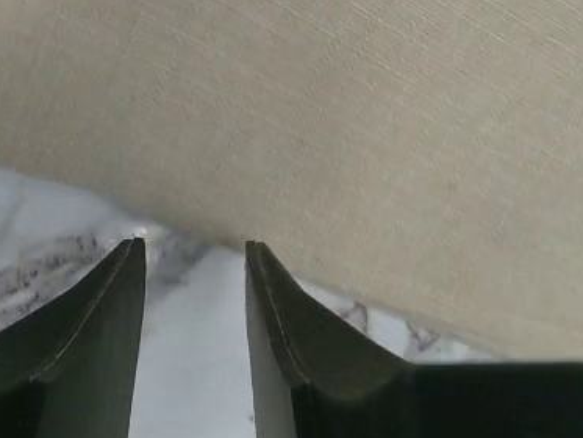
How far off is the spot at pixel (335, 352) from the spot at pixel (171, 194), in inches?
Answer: 3.4 inches.
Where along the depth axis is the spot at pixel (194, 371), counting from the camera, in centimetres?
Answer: 18.5 centimetres.
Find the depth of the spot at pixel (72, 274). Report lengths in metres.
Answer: 0.161 metres.
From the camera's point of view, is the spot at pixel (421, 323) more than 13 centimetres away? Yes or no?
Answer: Yes.
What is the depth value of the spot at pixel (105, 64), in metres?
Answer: 0.139 metres.
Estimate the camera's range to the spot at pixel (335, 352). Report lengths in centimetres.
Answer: 8.3 centimetres.
